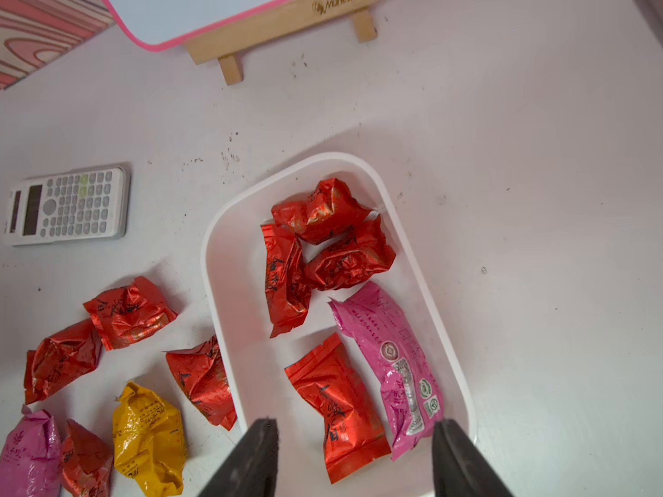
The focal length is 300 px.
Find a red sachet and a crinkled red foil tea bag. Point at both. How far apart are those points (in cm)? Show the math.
Red sachet: pixel (323, 375), depth ≈ 25.9 cm
Crinkled red foil tea bag: pixel (129, 310), depth ≈ 30.7 cm
Difference across the image ≈ 20.9 cm
Depth difference = 30.7 − 25.9 = 4.8 cm
Straight-line distance = √(difference across the image² + depth difference²) = √(20.9² + 4.8²) = 21.4 cm
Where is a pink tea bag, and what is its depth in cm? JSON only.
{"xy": [370, 316], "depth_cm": 24.7}
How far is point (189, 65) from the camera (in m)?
0.374
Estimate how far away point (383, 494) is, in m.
0.221
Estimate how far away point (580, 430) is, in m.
0.242
